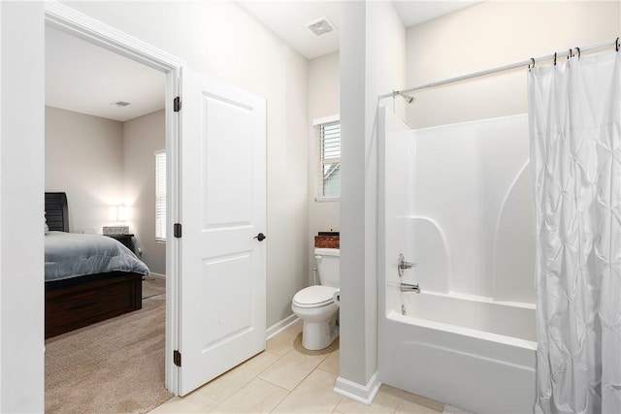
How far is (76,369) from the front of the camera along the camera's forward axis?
2.21m

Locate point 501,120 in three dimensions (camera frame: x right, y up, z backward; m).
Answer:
(1.41, 0.64, -2.25)

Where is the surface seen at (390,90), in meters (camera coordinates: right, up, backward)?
(0.60, 0.88, -2.29)

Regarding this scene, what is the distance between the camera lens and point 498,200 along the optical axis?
2.26 m

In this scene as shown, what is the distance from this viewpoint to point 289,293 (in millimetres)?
2963

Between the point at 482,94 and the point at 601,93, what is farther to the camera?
the point at 482,94

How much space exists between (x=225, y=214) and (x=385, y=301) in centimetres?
122

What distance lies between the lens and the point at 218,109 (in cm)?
208

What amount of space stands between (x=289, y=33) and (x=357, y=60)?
1.26m

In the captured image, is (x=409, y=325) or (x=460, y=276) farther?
(x=460, y=276)

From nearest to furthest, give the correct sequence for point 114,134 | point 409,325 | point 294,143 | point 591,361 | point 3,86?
point 3,86 → point 591,361 → point 409,325 → point 294,143 → point 114,134

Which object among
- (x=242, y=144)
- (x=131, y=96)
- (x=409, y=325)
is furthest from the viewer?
(x=131, y=96)

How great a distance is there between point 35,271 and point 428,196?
2.53 meters

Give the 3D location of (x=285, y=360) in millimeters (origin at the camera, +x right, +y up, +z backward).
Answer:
(-187, -1161, -2301)

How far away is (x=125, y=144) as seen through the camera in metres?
5.41

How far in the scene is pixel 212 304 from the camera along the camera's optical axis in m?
2.05

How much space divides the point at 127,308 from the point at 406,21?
13.5 feet

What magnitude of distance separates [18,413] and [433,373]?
1931mm

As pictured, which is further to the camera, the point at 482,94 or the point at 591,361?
the point at 482,94

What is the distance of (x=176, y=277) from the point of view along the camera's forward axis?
1873 millimetres

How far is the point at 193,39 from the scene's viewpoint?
2.00 meters

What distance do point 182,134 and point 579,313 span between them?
2.30m

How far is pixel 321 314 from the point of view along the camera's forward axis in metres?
2.34
